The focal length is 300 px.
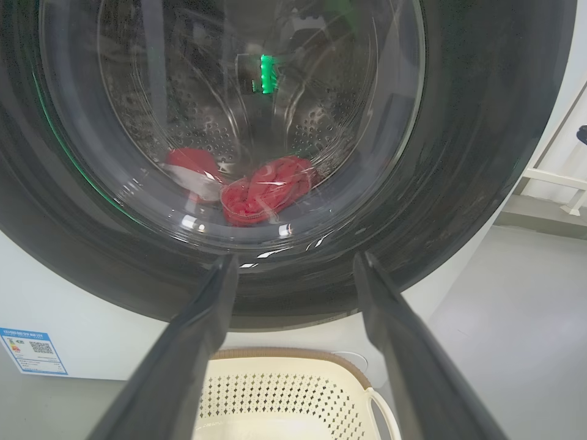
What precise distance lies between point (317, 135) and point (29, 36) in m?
0.257

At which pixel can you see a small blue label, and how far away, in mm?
(32,349), 399 mm

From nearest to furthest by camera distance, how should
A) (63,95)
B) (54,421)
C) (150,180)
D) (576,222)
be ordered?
(63,95), (150,180), (54,421), (576,222)

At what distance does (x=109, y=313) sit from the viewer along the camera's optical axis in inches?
14.32

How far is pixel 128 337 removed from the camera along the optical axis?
39.3 cm

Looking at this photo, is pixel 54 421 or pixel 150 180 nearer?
pixel 150 180

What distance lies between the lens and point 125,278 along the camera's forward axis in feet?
0.966

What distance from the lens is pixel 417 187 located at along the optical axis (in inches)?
10.22

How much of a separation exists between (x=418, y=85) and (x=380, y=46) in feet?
0.157

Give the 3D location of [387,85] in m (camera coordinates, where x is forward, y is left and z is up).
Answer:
(0.257, -0.083, 0.119)

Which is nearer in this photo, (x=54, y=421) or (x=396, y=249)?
(x=396, y=249)

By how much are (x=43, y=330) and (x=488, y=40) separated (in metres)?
0.561

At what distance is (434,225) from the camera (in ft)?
0.887

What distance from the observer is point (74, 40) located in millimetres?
223

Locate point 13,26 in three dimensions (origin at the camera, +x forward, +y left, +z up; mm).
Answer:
(190, 194, 134)

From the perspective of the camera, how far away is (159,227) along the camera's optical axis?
0.306 meters

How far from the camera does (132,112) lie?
1.025 feet

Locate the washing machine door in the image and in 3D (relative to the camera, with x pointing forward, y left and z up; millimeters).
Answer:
(485, 153), at (231, -154, 53)

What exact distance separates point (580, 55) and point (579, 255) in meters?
1.269
